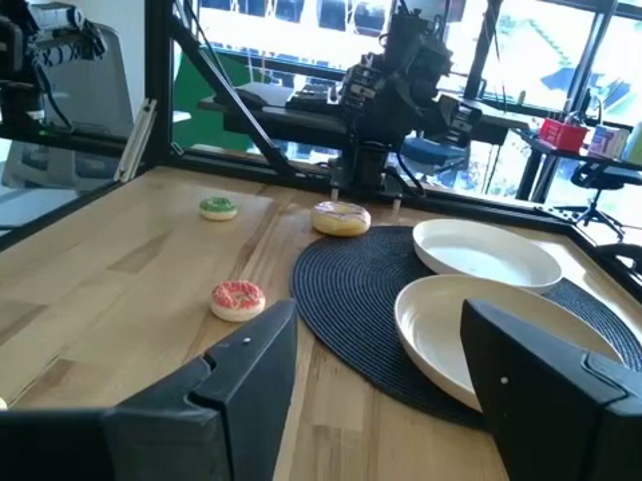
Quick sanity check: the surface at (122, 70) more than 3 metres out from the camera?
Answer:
no
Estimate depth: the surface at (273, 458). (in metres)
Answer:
0.09 metres
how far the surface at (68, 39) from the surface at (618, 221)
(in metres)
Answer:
4.22 metres
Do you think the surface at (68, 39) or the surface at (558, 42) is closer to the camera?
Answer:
the surface at (68, 39)
